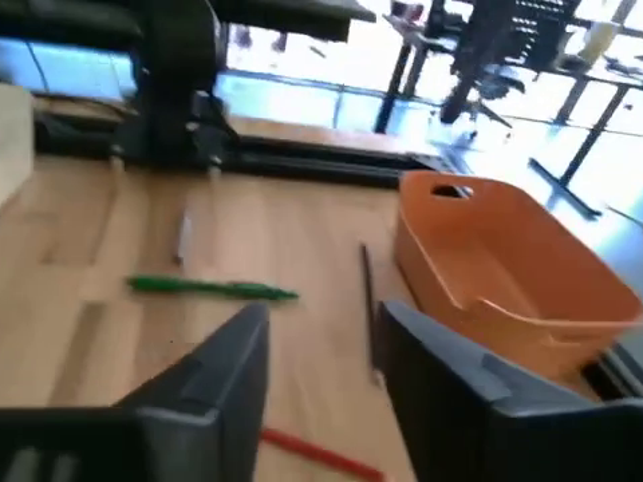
Q1. What distance is the green pencil at (209, 287) from the camera at? I need it in mm. Tell me briefly.
A1. Somewhere near 352 mm.

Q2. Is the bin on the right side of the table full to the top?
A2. No, there is nothing piled up to the top of it.

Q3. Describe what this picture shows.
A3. A blurry view past dark gripper fingers shows a wooden tabletop with a green pen-like item, a thin dark stick, a red stick and an orange bin, with more tables in a bright room behind.

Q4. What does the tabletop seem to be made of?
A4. Light brown wood.

Q5. What depth would a depth sensor at the camera report for the spot at (427, 449)? I need it in mm. Tell me briefly.
A5. Roughly 79 mm from the viewpoint.

Q6. What distance is the spot at (158, 363) from the camera at? I need it in mm. Tell me briefly.
A6. Looks like 288 mm.

